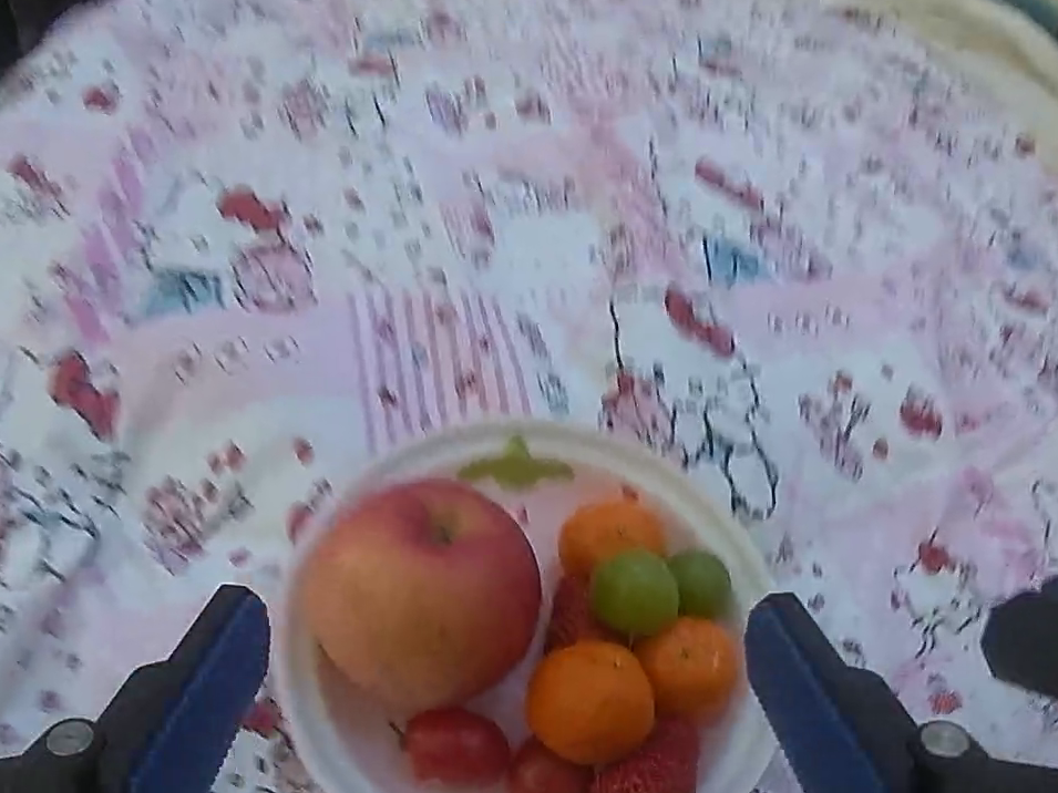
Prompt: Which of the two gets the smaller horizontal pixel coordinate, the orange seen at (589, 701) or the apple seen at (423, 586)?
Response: the apple

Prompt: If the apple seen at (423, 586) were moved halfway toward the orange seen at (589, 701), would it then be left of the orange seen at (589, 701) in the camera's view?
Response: yes

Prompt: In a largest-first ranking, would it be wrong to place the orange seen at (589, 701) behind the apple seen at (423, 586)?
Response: no

